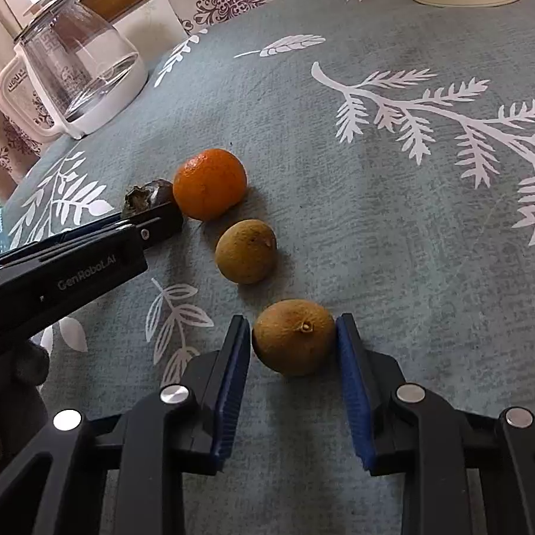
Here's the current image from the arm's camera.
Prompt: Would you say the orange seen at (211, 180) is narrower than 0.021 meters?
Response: no

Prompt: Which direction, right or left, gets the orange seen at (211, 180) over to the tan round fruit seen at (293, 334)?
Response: right

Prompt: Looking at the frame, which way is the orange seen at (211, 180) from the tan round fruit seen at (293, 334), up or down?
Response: up

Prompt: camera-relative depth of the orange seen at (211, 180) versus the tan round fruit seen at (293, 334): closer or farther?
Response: farther

